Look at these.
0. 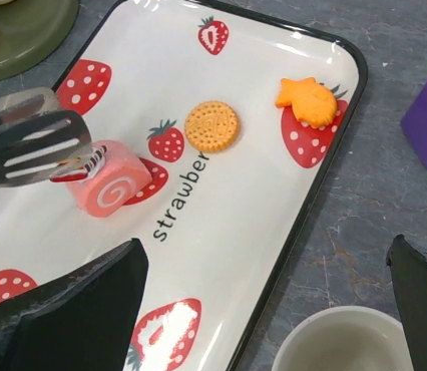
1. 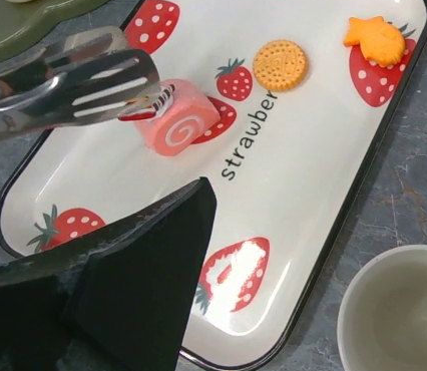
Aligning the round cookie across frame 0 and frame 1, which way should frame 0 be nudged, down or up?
up

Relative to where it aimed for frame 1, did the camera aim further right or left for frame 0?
right

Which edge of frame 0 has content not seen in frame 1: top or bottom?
top

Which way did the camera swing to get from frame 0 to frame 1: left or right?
left

